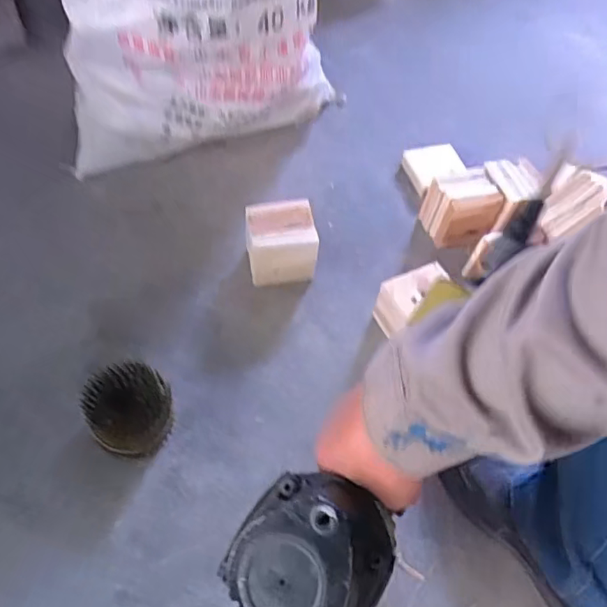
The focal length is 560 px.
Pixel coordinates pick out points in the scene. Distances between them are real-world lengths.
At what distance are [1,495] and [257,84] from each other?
624mm

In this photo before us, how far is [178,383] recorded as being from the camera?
72.6 cm

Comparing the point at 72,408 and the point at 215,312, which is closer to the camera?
the point at 72,408

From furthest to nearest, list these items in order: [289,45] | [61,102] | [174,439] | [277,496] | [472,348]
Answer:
[61,102], [289,45], [174,439], [277,496], [472,348]

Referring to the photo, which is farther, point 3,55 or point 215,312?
point 3,55

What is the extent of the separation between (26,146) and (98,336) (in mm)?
530

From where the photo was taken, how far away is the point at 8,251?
845 millimetres

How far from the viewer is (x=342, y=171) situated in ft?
3.125

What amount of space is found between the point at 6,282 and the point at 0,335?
3.59 inches

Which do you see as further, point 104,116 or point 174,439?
point 104,116

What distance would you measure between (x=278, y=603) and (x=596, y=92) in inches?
53.29

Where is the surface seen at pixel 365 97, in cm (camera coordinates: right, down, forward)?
(12.1, -40.3, 109.1)

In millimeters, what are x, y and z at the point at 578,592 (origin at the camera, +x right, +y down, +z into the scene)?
(253, 266, 513)

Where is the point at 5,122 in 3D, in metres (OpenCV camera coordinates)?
(-0.574, -0.349, 1.075)

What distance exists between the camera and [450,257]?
34.93 inches

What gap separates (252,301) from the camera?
798 millimetres

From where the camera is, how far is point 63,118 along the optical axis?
1028 millimetres

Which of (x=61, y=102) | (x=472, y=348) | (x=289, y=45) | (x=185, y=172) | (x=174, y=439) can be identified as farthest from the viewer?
(x=61, y=102)

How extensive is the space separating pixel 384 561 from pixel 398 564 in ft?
0.880

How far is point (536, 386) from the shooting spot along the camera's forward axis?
0.308m

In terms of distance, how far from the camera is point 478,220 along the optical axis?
2.780 ft

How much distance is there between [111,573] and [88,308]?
1.172 ft

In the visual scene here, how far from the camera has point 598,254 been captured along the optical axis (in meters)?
0.303
